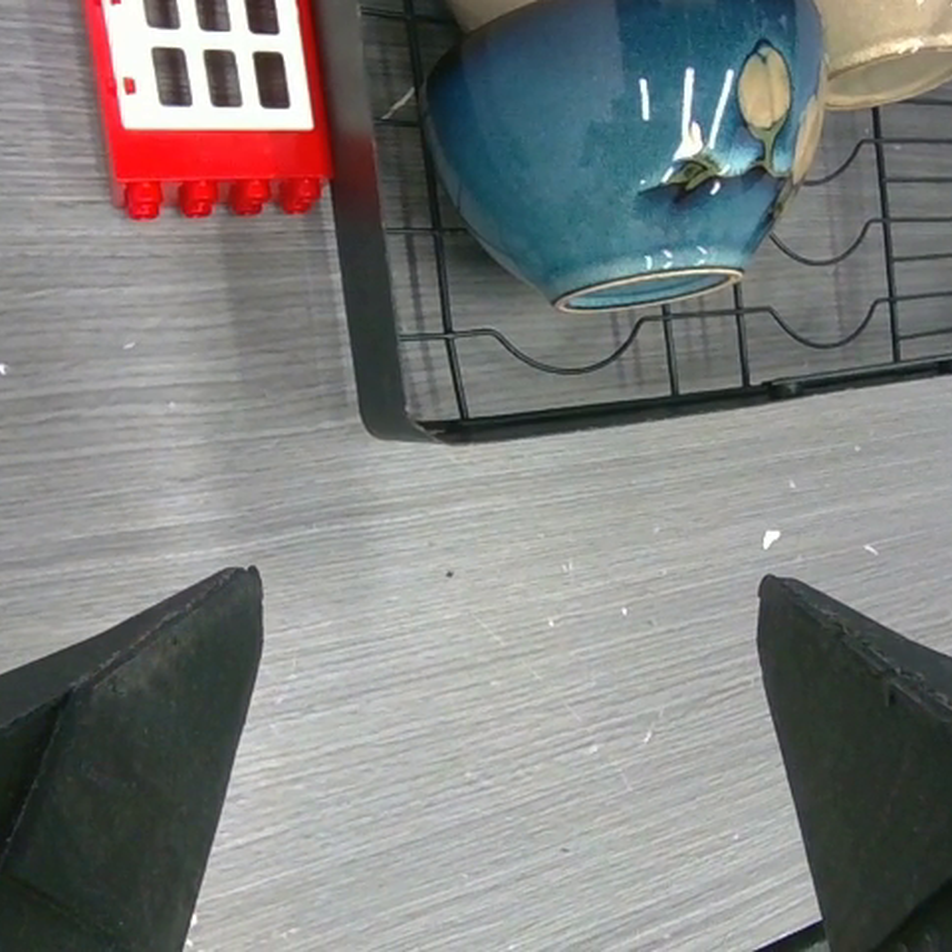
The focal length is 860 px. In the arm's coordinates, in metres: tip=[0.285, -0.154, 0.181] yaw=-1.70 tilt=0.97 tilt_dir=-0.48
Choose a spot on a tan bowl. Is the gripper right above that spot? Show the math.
Tan bowl: at (903, 44)
Where the gripper would land: (297, 537)
Gap right in the image ≈ 0.181 m
Gap up in the image ≈ 0.170 m
Image right, in the arm's axes = (cos(yaw), sin(yaw)) = (cos(-1.70), sin(-1.70)) = (-0.129, -0.992)
Image up, in the arm's axes = (-sin(yaw), cos(yaw)) = (0.992, -0.129)
Move = gap right · image right + gap up · image up = 0.181 · (-0.129, -0.992) + 0.170 · (0.992, -0.129) = (0.145, -0.201) m
New position = tip + move = (0.285, -0.154) + (0.145, -0.201) = (0.430, -0.355) m
Distance to move = √(0.145² + (-0.201)²) = 0.248 m
Lined up (within 0.02 m)? 0.248 ≥ 0.02, so no
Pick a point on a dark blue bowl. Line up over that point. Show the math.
Dark blue bowl: at (623, 114)
Where the gripper would land: (297, 537)
Gap right in the image ≈ 0.052 m
Gap up in the image ≈ 0.111 m
Image right, in the arm's axes = (cos(yaw), sin(yaw)) = (cos(-1.70), sin(-1.70)) = (-0.129, -0.992)
Image up, in the arm's axes = (-sin(yaw), cos(yaw)) = (0.992, -0.129)
Move = gap right · image right + gap up · image up = 0.052 · (-0.129, -0.992) + 0.111 · (0.992, -0.129) = (0.103, -0.066) m
New position = tip + move = (0.285, -0.154) + (0.103, -0.066) = (0.388, -0.220) m
Distance to move = √(0.103² + (-0.066)²) = 0.122 m
Lined up already (within 0.02 m)? 0.122 ≥ 0.02, so no
